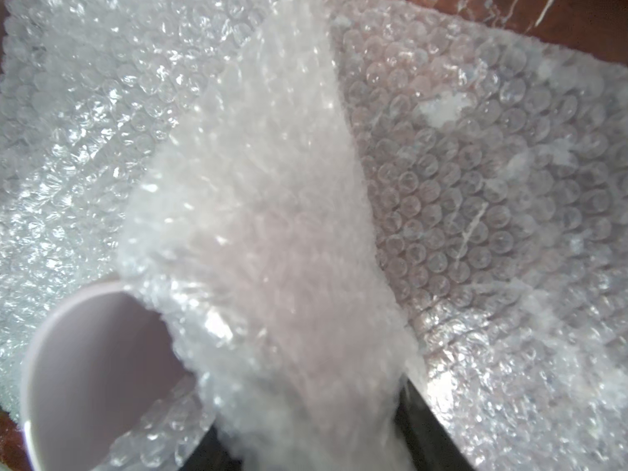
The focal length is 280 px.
Prompt: How far apart are the jaw tips and the bubble wrap @ <545, 163>?
Response: I estimate 124 mm.

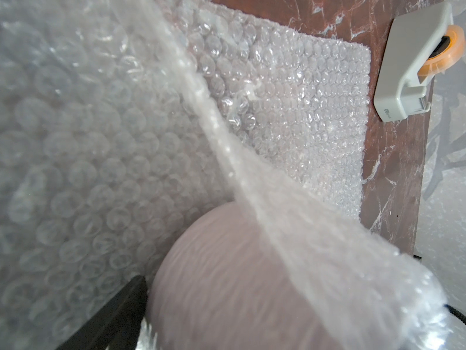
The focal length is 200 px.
Prompt: How far apart are the jaw tips and the bubble wrap @ <86, 173>?
Response: I estimate 79 mm.

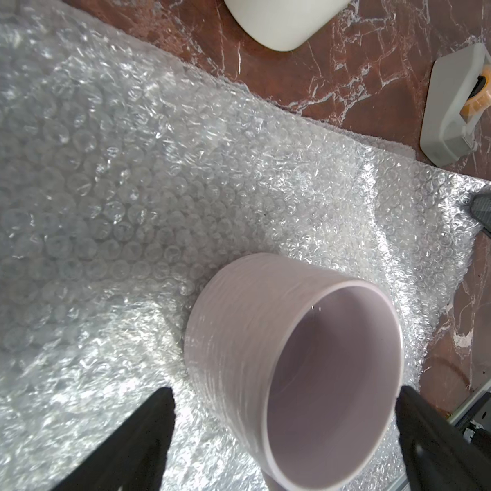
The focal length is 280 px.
Prompt: How far apart are the jaw tips and the white mug @ <279, 23>?
Response: I estimate 199 mm.

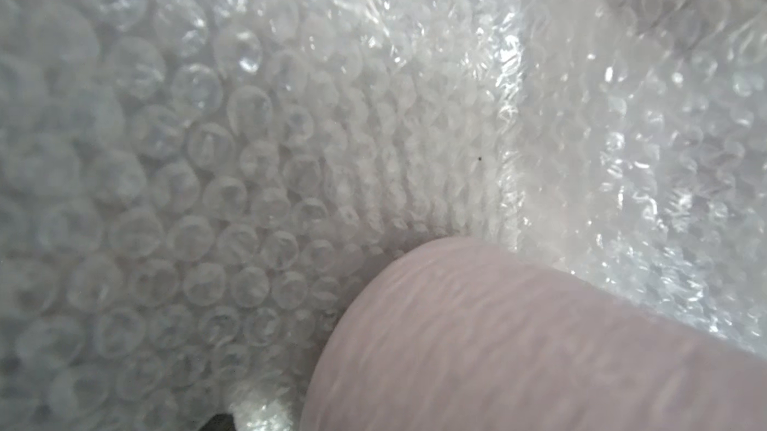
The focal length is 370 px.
Prompt: How far apart are the jaw tips and the bubble wrap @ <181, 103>?
Response: I estimate 87 mm.

